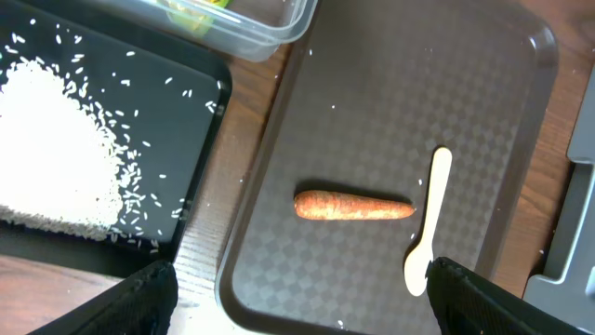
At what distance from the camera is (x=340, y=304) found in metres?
0.318

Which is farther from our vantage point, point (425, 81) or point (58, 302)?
point (425, 81)

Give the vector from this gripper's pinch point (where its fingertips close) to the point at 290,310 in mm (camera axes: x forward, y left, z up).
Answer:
(210, 8, -110)

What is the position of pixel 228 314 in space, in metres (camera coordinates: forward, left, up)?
(0.283, 0.067, -0.138)

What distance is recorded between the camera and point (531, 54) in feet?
1.177

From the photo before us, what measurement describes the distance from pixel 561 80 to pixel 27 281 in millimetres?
604

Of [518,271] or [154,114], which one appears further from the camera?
[518,271]

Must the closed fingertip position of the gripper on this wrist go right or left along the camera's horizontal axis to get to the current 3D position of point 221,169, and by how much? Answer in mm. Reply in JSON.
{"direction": "left", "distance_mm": 72}

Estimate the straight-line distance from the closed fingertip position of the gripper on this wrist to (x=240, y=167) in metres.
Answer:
0.202

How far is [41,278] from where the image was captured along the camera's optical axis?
0.825 feet

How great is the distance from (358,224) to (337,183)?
0.050 metres

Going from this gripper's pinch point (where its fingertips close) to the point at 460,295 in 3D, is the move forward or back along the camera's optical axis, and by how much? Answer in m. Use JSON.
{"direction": "back", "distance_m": 0.018}

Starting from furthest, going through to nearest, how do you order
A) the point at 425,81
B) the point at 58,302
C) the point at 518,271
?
the point at 518,271
the point at 425,81
the point at 58,302

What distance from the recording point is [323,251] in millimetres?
309

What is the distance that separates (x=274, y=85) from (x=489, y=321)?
259 millimetres

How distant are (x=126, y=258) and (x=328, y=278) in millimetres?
191

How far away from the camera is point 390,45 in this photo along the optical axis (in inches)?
12.38

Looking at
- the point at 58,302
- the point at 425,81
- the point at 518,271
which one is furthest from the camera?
the point at 518,271

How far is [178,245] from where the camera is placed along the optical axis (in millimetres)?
272

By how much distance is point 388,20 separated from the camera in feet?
1.024

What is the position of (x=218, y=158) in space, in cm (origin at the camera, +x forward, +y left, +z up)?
(28.1, 7.5, 0.9)

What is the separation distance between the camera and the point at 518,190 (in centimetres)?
36.0

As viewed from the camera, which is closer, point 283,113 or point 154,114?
point 154,114

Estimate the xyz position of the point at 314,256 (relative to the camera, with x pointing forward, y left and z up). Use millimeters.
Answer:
(307, -15, -90)

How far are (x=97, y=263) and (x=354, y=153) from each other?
252 mm

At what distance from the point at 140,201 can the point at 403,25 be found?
311mm

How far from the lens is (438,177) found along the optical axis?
330mm
